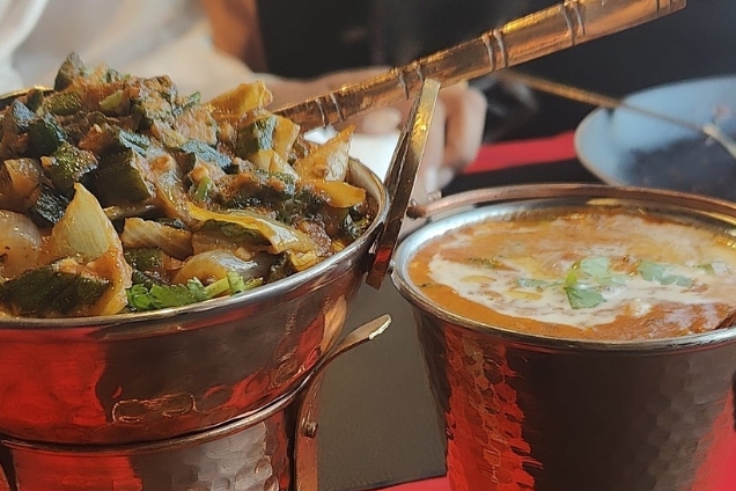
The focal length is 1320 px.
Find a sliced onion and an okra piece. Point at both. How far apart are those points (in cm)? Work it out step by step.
Sliced onion: at (156, 237), depth: about 38.1 cm
Okra piece: at (122, 180), depth: about 38.4 cm
Gap across the image: about 2.0 cm
Depth gap = 38.4 - 38.1 = 0.3 cm
Straight-line distance = sqrt(gap across the image^2 + depth gap^2) = sqrt(2.0^2 + 0.3^2) = 2.0 cm
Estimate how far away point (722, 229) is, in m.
0.47
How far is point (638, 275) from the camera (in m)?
0.45
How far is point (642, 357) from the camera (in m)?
0.39
